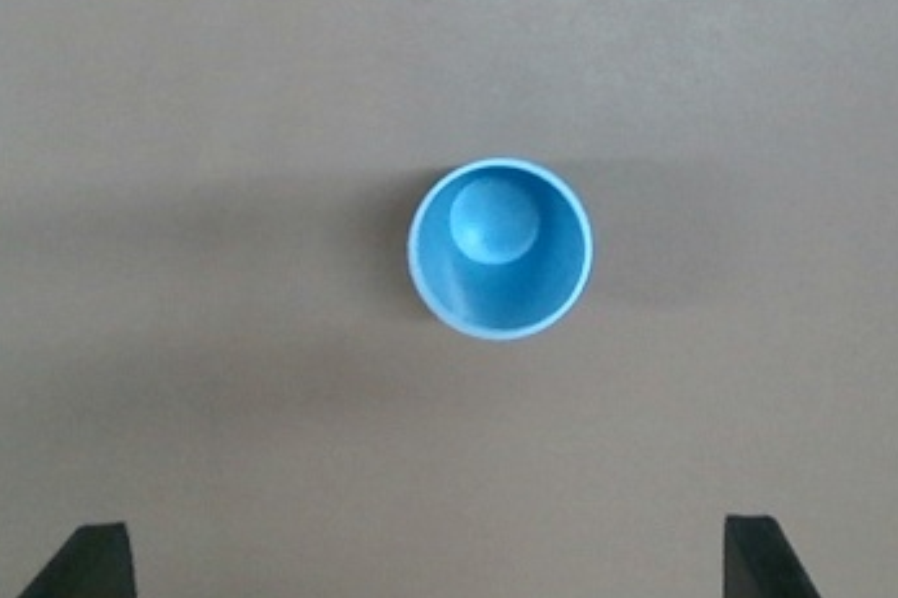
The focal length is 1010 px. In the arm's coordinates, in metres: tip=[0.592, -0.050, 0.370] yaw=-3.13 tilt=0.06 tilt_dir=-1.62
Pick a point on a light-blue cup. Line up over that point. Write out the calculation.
Light-blue cup: at (498, 234)
Going straight down, the gripper lands at: (466, 242)
Offset right in the picture ≈ 0.017 m
Offset up in the picture ≈ 0.004 m
Picture right, in the arm's axes = (cos(yaw), sin(yaw)) = (cos(-3.13), sin(-3.13)) = (-1.000, -0.012)
Picture up, in the arm's axes = (-sin(yaw), cos(yaw)) = (0.012, -1.000)
Move = offset right × picture right + offset up × picture up = 0.017 × (-1.000, -0.012) + 0.004 × (0.012, -1.000) = (-0.017, -0.004) m
Goal = tip + move = (0.592, -0.050) + (-0.017, -0.004) = (0.575, -0.054) m
Distance to move = √((-0.017)² + (-0.004)²) = 0.017 m
Lined up before moving (within 0.02 m)? 0.017 < 0.02, so yes
